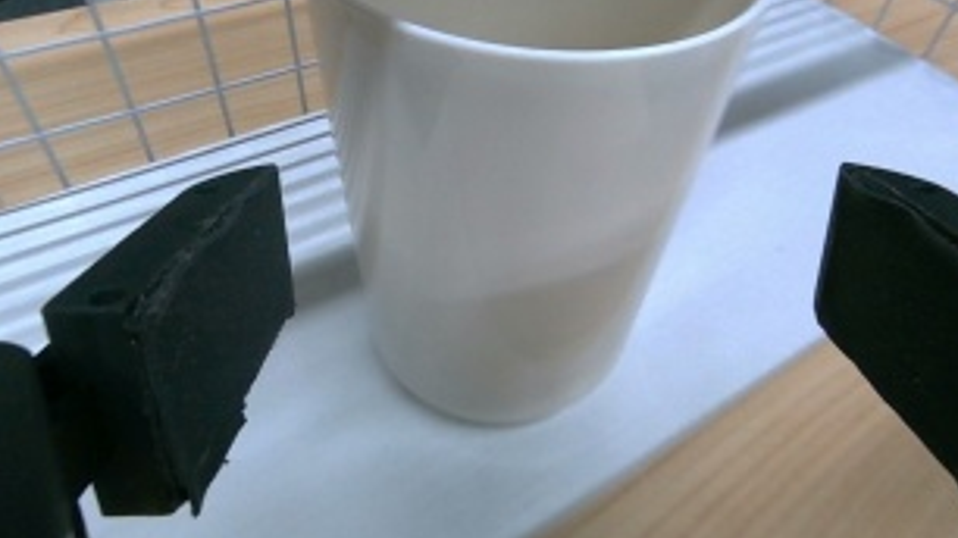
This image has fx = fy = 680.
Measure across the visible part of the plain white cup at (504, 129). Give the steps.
Physical span ≈ 6.2 cm
Endpoints: (344, 161), (731, 85)
Span in the image = √((731 - 344)² + (161 - 85)²) = 394 px
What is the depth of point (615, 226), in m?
0.107
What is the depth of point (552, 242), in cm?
10.6
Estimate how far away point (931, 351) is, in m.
0.079
